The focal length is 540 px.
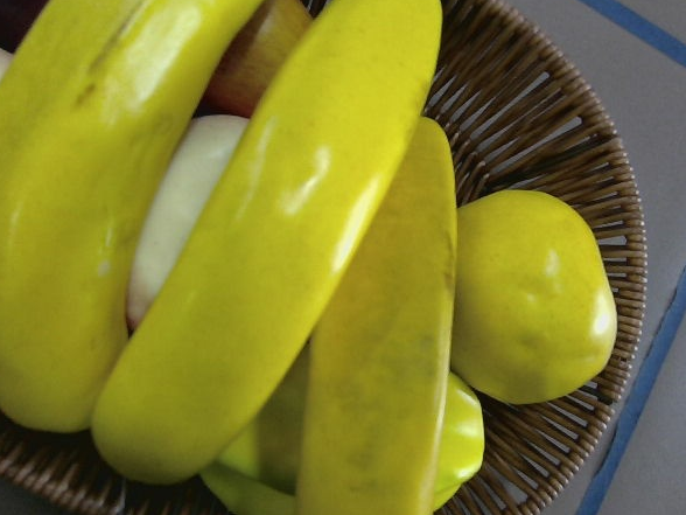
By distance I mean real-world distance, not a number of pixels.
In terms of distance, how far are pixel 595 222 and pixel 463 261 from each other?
7.7 centimetres

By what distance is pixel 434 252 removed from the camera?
0.145 metres

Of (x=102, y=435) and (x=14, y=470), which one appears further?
(x=14, y=470)

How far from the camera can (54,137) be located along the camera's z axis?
121 mm

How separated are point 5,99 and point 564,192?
0.200 m

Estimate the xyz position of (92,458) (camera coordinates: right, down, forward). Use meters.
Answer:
(-0.089, 0.071, 0.190)

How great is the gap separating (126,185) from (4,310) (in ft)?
0.132

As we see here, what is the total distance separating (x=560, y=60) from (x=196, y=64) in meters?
0.143

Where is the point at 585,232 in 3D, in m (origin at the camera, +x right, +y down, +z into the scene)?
(0.082, -0.008, 0.184)

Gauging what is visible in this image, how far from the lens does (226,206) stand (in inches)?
4.80

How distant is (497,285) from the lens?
0.567 feet

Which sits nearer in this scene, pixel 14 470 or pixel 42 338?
pixel 42 338

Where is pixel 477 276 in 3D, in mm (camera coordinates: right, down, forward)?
(44, 6, 176)

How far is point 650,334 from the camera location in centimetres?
26.3

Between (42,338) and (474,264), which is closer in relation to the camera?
(42,338)

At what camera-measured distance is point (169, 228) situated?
141 millimetres

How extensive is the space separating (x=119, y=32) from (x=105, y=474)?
0.146 metres

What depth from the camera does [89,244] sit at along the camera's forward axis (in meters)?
0.129

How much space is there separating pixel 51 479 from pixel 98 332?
0.077 m

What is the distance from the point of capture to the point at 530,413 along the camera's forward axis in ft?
0.735

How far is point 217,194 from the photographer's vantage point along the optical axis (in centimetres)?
12.5

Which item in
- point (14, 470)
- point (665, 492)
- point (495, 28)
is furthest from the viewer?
point (665, 492)

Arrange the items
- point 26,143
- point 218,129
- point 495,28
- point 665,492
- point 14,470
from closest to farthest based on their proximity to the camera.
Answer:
1. point 26,143
2. point 218,129
3. point 14,470
4. point 495,28
5. point 665,492
